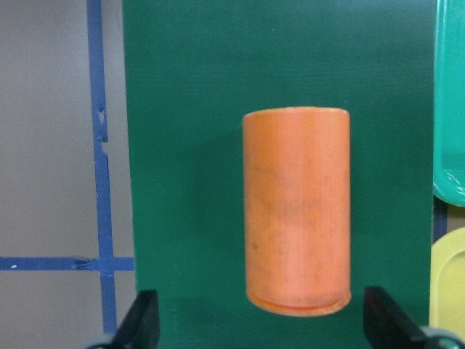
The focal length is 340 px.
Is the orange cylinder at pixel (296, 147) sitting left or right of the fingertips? Right for the orange cylinder at pixel (296, 147).
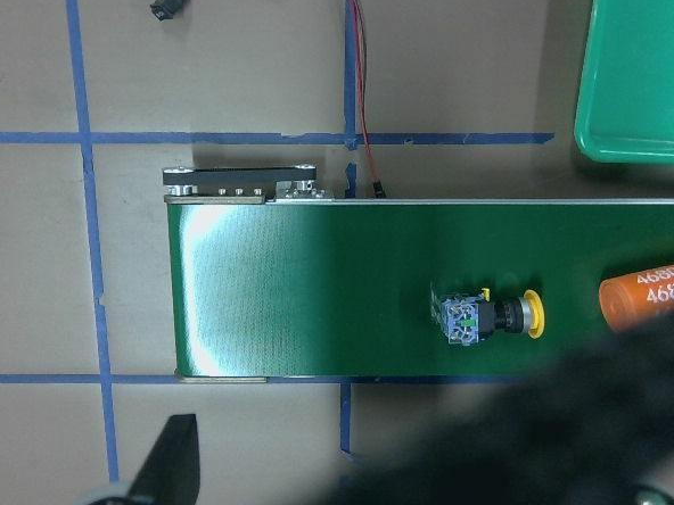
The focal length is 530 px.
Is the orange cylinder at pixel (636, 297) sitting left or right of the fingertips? Right for the orange cylinder at pixel (636, 297).
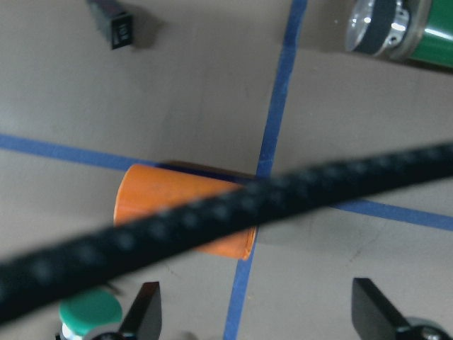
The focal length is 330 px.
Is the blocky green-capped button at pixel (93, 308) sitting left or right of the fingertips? Left for the blocky green-capped button at pixel (93, 308).
